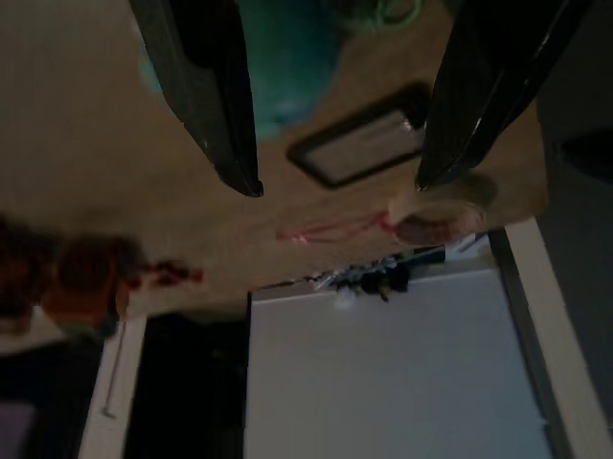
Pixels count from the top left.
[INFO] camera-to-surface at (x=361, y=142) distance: 28 cm
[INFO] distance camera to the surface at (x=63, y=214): 37 cm
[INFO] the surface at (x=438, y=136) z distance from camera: 10 cm
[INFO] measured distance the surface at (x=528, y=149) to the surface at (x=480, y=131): 26 cm
